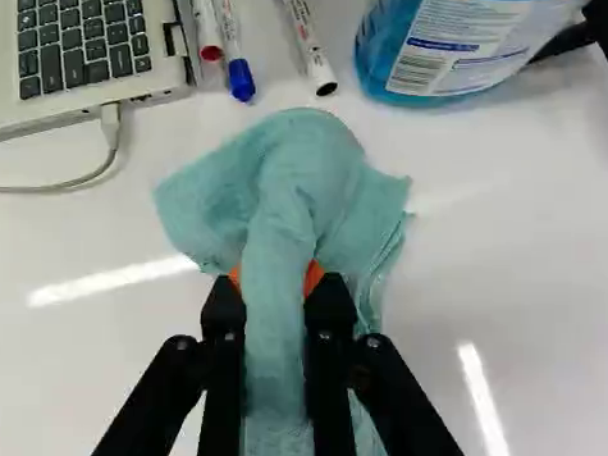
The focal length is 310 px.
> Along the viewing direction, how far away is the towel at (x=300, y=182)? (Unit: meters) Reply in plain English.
The towel at (x=300, y=182) is at a depth of 0.151 m.
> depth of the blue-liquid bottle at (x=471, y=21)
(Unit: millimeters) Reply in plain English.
The blue-liquid bottle at (x=471, y=21) appears at a camera distance of 149 mm.
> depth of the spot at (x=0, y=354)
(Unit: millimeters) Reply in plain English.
The spot at (x=0, y=354) lies at roughly 194 mm from the camera.
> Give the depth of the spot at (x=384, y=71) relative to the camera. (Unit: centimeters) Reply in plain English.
The camera sees the spot at (x=384, y=71) at a depth of 19.6 cm.
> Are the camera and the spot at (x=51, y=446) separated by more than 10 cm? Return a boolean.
true
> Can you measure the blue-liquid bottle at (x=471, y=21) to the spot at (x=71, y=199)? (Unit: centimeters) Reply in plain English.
In the real scene, the blue-liquid bottle at (x=471, y=21) and the spot at (x=71, y=199) are separated by 27.2 cm, point to point.
